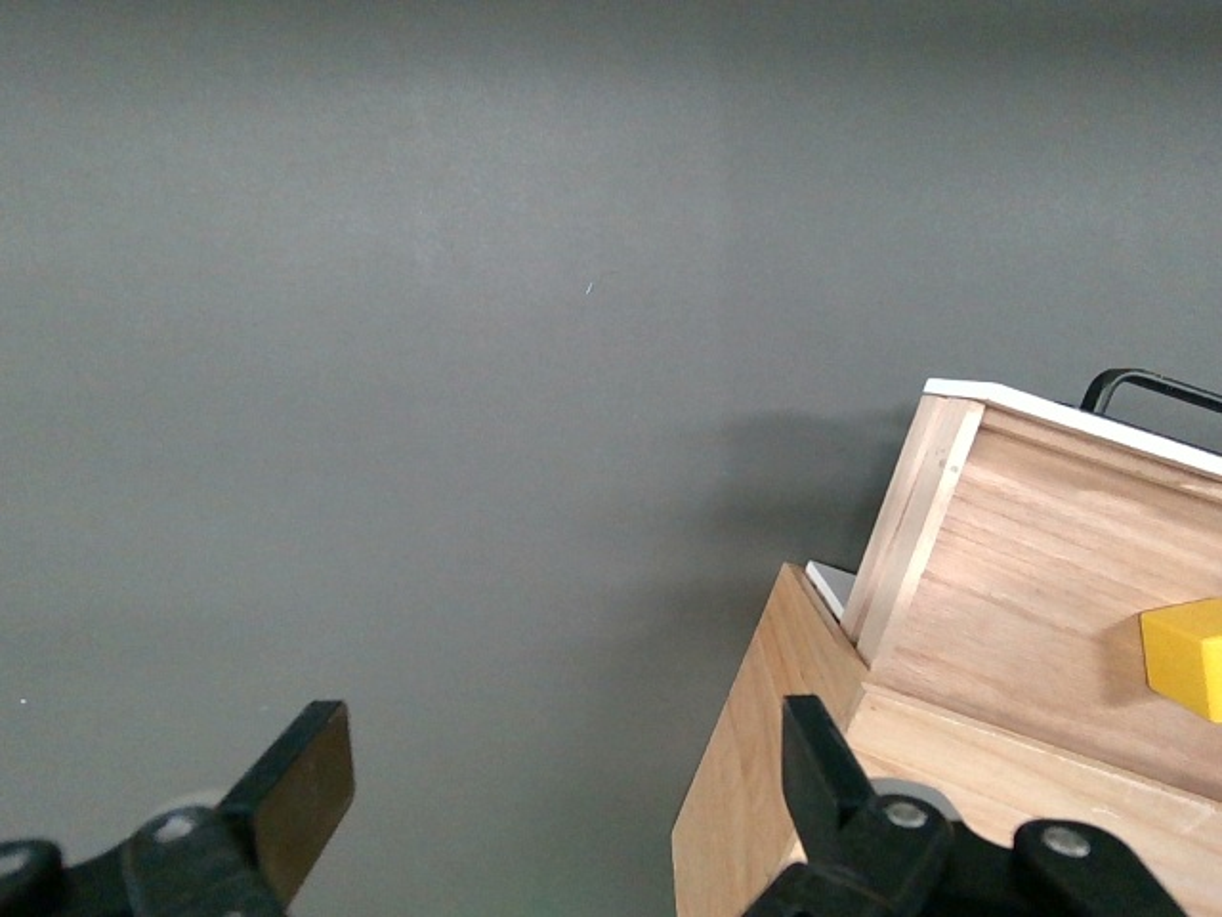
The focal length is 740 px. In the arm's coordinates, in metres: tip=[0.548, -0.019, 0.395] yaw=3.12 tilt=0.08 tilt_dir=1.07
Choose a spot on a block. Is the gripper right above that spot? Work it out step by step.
Block: at (1188, 658)
Where the gripper would land: (624, 462)
Error right in the picture ≈ 0.316 m
Error up in the picture ≈ -0.088 m
Picture right, in the arm's axes = (cos(yaw), sin(yaw)) = (cos(3.12), sin(3.12)) = (-1.000, 0.022)
Picture up, in the arm's axes = (-sin(yaw), cos(yaw)) = (-0.022, -1.000)
Move = error right × picture right + error up × picture up = 0.316 × (-1.000, 0.022) + (-0.088) × (-0.022, -1.000) = (-0.314, 0.095) m
Target = tip + move = (0.548, -0.019) + (-0.314, 0.095) = (0.234, 0.076) m
Length of the move = √((-0.314)² + 0.095²) = 0.328 m
Lined up (within 0.02 m)? 0.328 ≥ 0.02, so no
